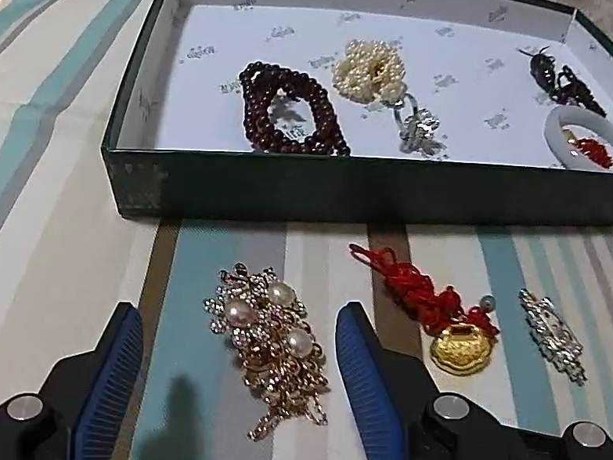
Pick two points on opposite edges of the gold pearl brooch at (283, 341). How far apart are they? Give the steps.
Actual size ≈ 2.5 cm
Edges: (236, 359), (312, 332)
Size in the image = sqrt((312 - 236)^2 + (359 - 332)^2) = 81 px
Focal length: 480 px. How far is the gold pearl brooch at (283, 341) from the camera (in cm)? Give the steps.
Depth = focal length * actual size / size in the image = 480 * 2.5 / 81 = 14.8 cm
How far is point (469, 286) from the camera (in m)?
0.168
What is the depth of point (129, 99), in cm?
19.8
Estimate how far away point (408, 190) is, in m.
0.174
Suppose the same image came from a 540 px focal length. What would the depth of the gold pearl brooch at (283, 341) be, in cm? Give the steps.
Depth = focal length * actual size / size in the image = 540 * 2.5 / 81 = 16.7 cm
